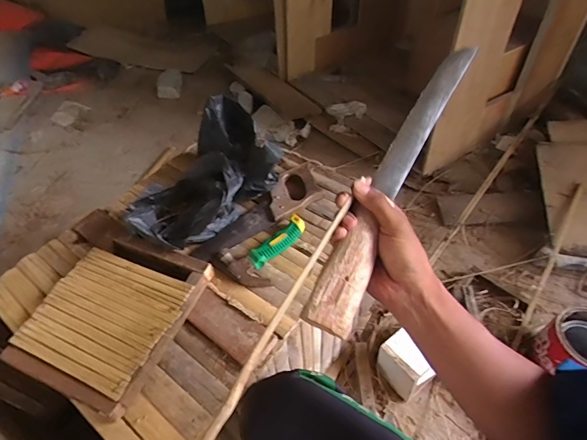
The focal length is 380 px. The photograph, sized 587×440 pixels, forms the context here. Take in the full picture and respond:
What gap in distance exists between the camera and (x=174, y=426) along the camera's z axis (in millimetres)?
499

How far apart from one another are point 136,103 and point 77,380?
1.696 m

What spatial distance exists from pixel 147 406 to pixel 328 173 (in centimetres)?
52.5

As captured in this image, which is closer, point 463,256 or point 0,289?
point 0,289

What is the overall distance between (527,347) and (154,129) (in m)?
1.606

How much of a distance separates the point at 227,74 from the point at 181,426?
66.66 inches

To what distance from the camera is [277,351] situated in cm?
56.7

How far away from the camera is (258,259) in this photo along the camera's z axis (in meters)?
0.635

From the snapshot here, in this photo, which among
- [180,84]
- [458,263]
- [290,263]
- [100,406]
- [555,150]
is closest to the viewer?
[100,406]

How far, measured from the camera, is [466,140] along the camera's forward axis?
141.6 centimetres

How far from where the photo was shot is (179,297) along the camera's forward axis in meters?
0.571

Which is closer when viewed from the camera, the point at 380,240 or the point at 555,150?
the point at 380,240

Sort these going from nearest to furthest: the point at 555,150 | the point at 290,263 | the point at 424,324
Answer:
the point at 424,324 → the point at 290,263 → the point at 555,150

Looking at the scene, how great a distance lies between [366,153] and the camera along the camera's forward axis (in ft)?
5.196

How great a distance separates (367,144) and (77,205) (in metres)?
1.148

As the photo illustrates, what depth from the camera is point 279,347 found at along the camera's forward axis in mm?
568

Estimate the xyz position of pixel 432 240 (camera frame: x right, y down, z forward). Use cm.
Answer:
(44.4, 6.6, 122.3)

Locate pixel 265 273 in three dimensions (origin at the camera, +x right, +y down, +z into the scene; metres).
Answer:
(-0.047, 0.089, 0.640)

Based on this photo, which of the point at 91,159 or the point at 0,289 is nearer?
the point at 0,289

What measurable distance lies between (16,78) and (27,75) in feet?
0.244

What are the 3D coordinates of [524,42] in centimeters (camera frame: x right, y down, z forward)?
(77.4, -59.5, 128.4)

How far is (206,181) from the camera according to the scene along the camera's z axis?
677 millimetres

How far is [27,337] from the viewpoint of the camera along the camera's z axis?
553 millimetres
